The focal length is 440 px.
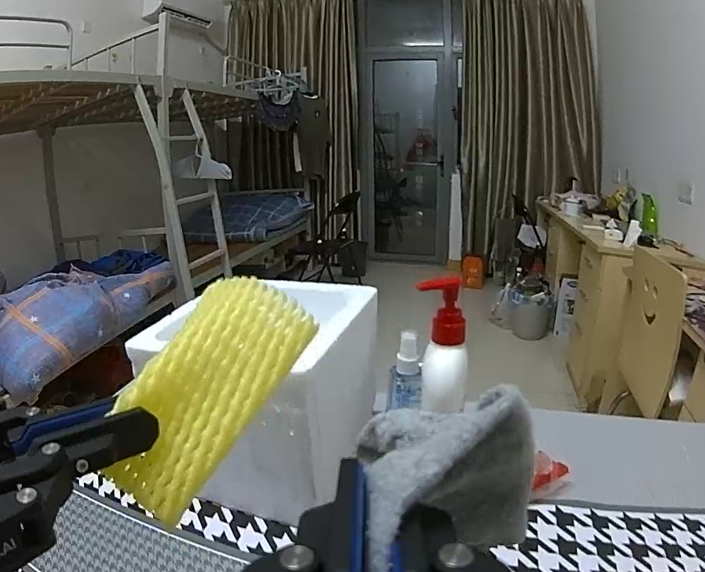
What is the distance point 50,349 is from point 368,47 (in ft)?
11.835

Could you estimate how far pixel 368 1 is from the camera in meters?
3.448

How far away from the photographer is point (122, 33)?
2.478 m

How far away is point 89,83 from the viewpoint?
1.405m

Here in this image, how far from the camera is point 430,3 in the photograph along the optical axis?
3326 millimetres

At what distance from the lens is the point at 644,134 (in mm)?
2195

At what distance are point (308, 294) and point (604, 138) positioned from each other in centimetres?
356.3

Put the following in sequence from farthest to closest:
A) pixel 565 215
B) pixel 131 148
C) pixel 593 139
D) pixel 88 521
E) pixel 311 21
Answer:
pixel 311 21 → pixel 593 139 → pixel 131 148 → pixel 565 215 → pixel 88 521

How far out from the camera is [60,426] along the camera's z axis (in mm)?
136

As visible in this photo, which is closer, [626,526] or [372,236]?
[626,526]

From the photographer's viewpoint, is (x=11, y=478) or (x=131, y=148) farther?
(x=131, y=148)

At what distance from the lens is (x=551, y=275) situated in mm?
2571

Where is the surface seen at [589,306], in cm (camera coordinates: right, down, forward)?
(102.9, 5.8, 170.8)

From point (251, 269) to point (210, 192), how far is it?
127.0cm

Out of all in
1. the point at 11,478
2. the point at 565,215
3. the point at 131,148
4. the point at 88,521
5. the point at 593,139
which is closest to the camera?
the point at 11,478

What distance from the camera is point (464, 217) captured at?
3.647 m

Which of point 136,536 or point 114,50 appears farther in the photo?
point 114,50

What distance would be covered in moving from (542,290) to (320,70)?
268.1cm

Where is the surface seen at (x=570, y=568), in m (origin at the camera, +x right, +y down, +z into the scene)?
(0.176, 0.219, 0.262)

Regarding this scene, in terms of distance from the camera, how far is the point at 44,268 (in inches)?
84.74

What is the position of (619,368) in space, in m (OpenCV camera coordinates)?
(0.849, 0.234, 1.186)

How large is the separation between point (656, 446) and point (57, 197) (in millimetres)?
2943

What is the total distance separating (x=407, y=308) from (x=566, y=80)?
7.864 feet
